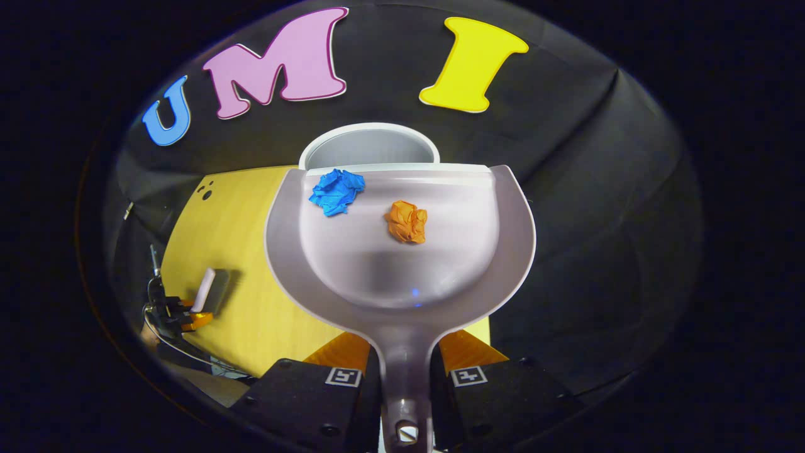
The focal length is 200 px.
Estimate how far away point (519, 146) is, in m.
0.423
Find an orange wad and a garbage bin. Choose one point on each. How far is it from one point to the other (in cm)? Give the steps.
Orange wad: at (407, 221), depth: about 16.5 cm
Garbage bin: at (368, 146), depth: about 38.0 cm
Offset across the image: about 20.4 cm
Depth offset = 38.0 - 16.5 = 21.5 cm
Total distance = sqrt(offset across the image^2 + depth offset^2) = sqrt(20.4^2 + 21.5^2) = 29.6 cm
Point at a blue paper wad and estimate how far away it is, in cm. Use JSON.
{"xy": [336, 192], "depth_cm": 17.0}
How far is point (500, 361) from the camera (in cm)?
7.2
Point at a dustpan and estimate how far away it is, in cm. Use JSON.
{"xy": [402, 277], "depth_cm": 15.9}
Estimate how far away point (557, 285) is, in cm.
43.9
